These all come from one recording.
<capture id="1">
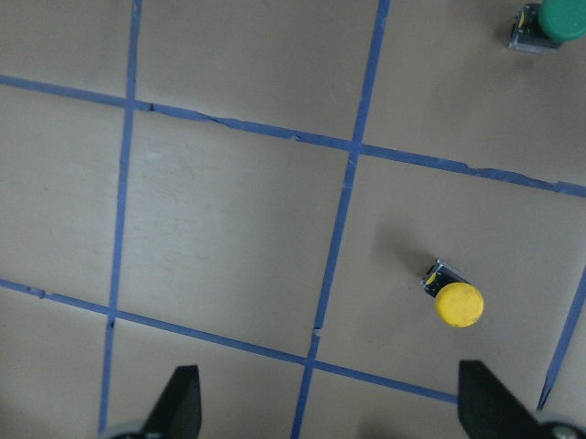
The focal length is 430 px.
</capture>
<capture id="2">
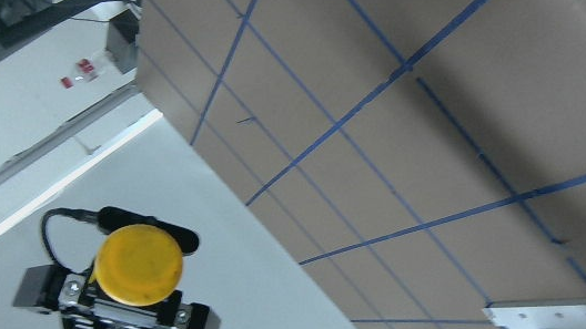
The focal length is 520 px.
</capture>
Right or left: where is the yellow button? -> left
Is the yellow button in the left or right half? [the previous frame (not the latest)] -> right
